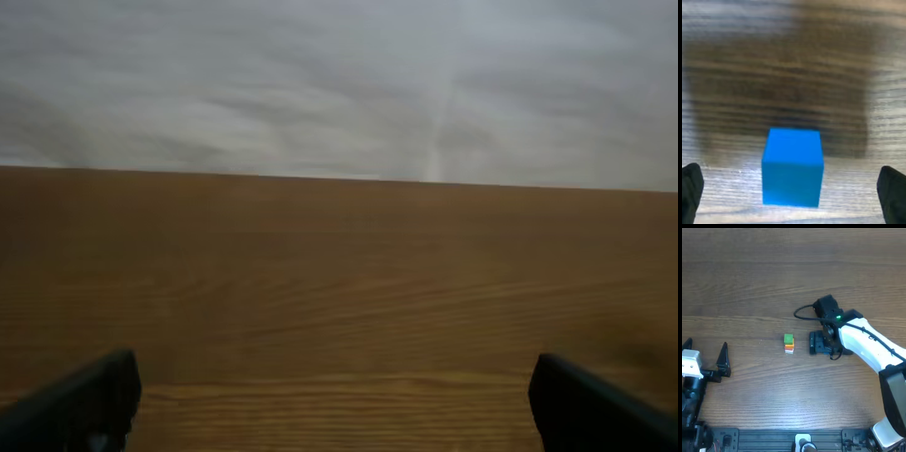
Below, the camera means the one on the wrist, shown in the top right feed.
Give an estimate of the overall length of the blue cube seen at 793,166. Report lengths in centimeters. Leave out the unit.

3.6

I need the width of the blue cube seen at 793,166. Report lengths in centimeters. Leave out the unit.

2.6

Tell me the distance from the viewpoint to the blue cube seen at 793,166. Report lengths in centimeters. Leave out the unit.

8.4

